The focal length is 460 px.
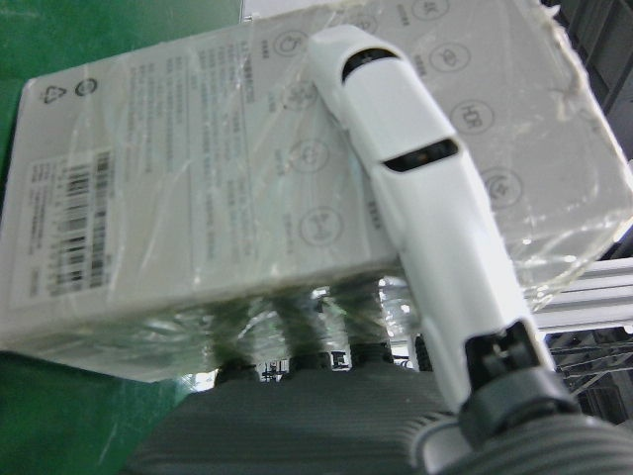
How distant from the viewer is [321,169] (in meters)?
0.098

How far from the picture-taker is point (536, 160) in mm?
92

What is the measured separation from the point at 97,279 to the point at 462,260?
0.251 ft

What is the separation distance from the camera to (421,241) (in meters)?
0.076

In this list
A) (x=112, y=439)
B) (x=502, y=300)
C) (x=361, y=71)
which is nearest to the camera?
(x=502, y=300)

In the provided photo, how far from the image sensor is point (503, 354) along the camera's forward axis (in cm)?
6.8

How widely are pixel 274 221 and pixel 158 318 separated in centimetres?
3.2

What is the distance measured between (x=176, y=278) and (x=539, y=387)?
6.9 cm

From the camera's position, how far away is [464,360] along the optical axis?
0.227 feet

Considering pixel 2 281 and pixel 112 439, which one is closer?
pixel 2 281

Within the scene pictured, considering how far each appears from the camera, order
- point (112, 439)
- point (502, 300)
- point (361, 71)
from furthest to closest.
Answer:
1. point (112, 439)
2. point (361, 71)
3. point (502, 300)

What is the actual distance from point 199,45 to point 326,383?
0.092 metres

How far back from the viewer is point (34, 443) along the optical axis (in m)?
0.145

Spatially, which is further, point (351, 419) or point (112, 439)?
point (112, 439)

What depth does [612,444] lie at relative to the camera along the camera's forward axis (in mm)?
61

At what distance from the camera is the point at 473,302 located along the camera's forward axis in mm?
70

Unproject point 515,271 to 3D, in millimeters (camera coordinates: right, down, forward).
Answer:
(41, 6, 95)

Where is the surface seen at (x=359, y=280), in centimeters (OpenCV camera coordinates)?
(0.8, 0.8, 9.2)

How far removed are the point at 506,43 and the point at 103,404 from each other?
0.612 ft

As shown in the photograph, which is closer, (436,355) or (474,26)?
(436,355)

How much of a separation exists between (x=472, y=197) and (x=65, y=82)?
0.122 metres

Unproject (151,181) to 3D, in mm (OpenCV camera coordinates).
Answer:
(-38, -14, 105)

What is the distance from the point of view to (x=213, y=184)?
0.333ft
